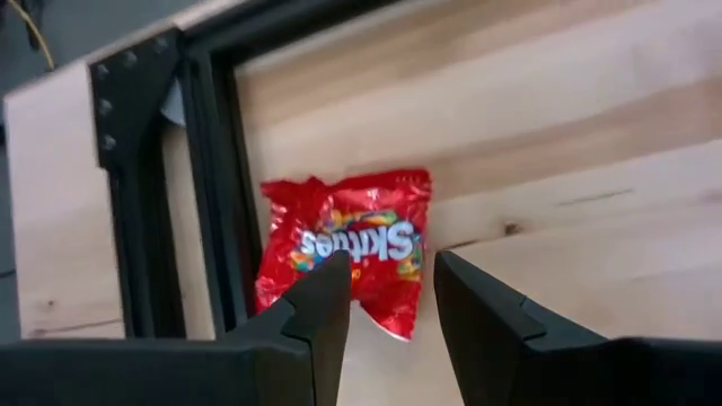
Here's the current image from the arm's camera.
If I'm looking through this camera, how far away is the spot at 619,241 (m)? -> 0.136 m
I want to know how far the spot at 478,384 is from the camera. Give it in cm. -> 7.6 cm
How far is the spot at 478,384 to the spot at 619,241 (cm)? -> 9.6 cm
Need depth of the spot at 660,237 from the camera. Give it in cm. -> 13.2 cm
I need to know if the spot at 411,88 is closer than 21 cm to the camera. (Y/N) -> Y
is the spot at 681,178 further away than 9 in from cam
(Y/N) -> N
